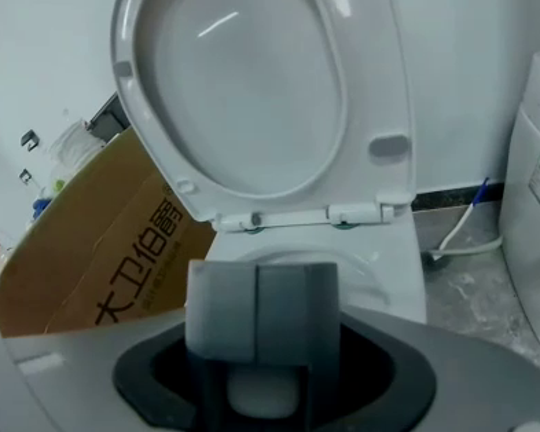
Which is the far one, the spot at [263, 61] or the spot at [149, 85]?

spot at [149, 85]

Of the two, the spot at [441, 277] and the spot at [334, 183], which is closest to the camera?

spot at [334, 183]

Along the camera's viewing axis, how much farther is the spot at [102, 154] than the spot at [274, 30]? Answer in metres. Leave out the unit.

0.213

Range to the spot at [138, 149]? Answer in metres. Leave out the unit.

0.443

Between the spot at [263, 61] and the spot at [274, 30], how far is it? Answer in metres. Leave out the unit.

0.032

